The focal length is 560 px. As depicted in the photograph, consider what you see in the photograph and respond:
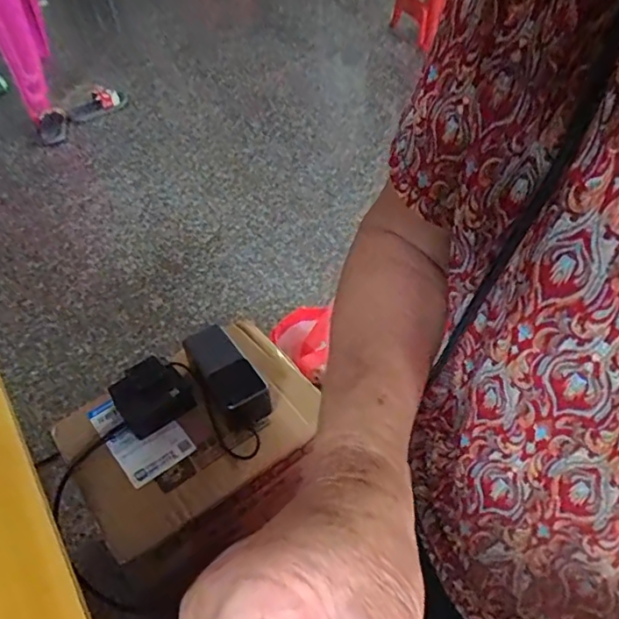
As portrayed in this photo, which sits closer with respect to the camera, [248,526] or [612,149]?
[612,149]

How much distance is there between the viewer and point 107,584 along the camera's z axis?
1.809 feet

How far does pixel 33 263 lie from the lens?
127.2 cm

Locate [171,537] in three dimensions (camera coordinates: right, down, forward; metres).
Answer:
(-0.142, 0.234, 0.576)

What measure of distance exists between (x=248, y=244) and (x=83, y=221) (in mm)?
415

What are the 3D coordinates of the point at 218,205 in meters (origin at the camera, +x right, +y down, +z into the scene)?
(-0.227, -0.260, 1.401)

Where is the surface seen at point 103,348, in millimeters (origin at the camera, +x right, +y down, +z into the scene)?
(-400, 76, 1086)

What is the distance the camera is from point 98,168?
1.511 meters

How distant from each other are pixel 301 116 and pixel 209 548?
1.368 metres

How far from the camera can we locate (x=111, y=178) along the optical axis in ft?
4.864

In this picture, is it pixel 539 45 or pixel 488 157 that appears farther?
pixel 488 157

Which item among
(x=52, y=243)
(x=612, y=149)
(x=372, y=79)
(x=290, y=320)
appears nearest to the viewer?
(x=612, y=149)

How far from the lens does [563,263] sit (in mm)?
231

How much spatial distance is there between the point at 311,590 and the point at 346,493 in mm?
37

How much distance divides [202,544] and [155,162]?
45.31 inches

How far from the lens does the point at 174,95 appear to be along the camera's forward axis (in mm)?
1765

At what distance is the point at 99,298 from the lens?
118.2cm

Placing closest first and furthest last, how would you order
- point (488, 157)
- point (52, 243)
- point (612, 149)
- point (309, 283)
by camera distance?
point (612, 149) < point (488, 157) < point (309, 283) < point (52, 243)

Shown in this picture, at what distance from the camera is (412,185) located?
12.13 inches

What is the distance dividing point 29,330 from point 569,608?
1.094m

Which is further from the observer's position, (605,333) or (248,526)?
(248,526)

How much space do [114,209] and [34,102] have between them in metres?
0.440

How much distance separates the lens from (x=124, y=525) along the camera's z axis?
1.864ft
